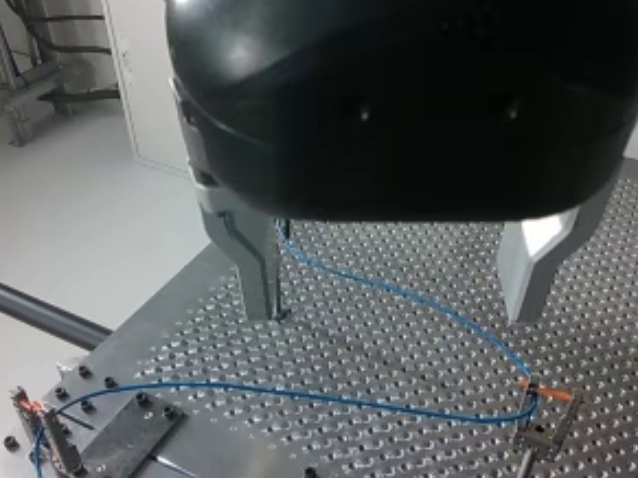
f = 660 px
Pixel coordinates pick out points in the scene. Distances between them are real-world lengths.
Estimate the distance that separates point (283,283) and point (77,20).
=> Estimated: 71.6 inches.
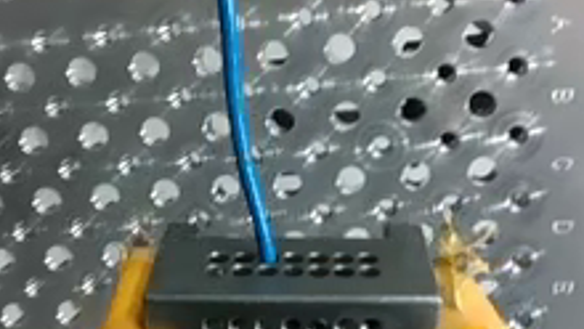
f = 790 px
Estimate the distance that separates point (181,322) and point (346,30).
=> Estimated: 5.6 inches.
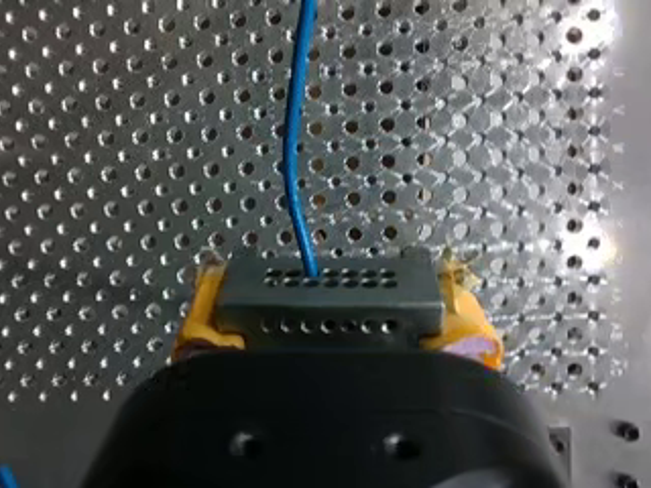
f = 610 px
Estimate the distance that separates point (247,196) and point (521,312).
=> Estimated: 6.8 inches.
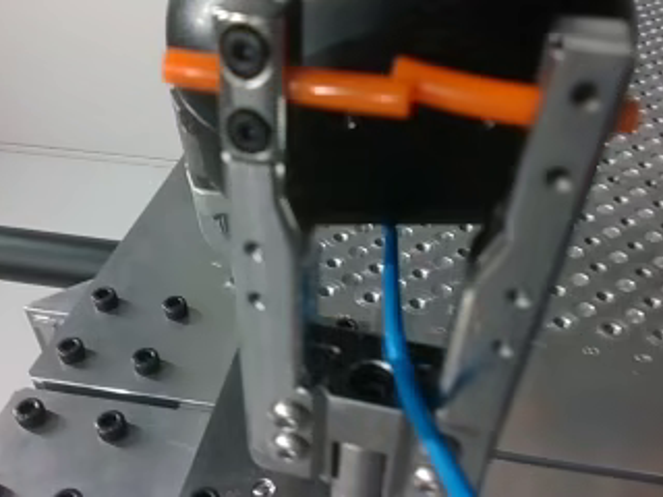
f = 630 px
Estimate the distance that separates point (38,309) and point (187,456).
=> Estimated: 4.8 inches.
